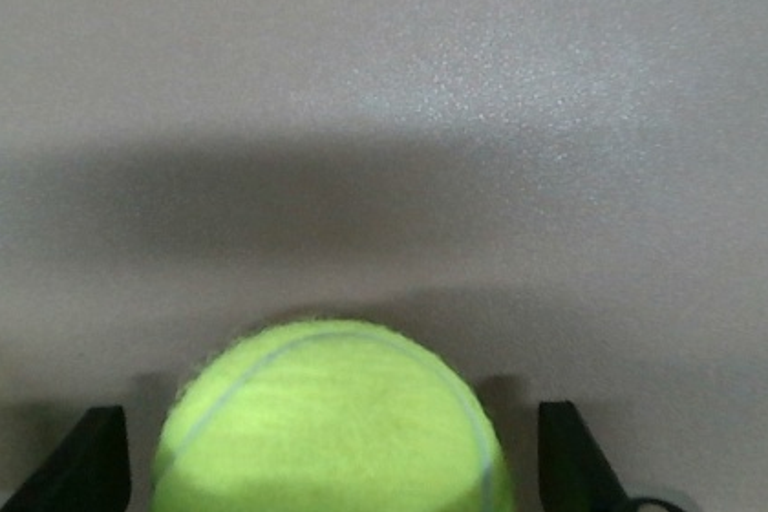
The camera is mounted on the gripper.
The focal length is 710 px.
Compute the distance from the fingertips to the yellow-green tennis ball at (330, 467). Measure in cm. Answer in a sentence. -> It measures 4.6 cm.
